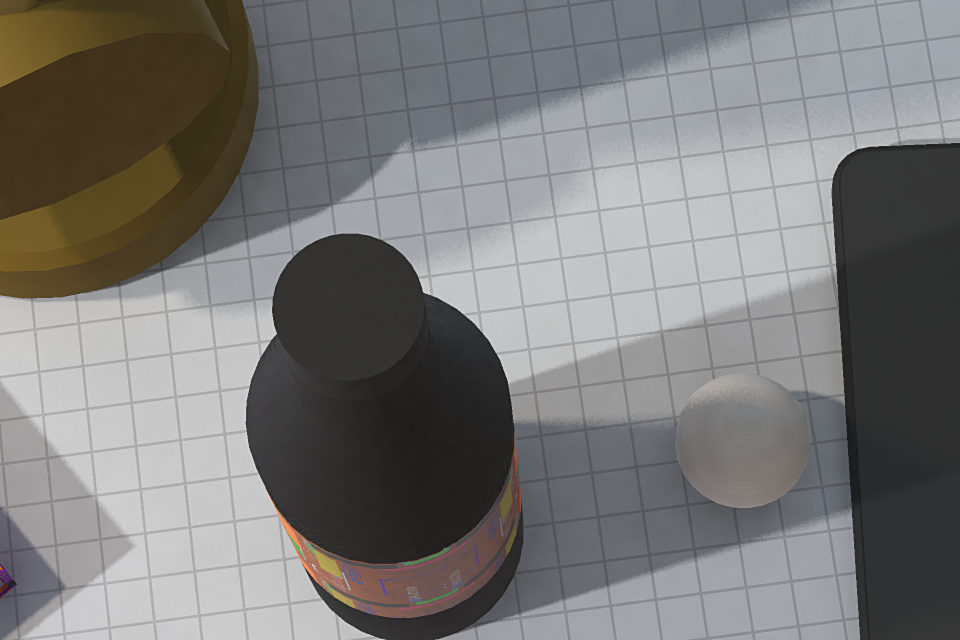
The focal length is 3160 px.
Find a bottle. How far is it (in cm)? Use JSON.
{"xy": [386, 443], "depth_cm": 66.8}
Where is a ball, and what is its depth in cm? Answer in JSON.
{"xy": [742, 440], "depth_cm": 81.0}
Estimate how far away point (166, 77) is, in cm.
76.8
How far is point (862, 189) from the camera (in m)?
0.855
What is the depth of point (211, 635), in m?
0.838
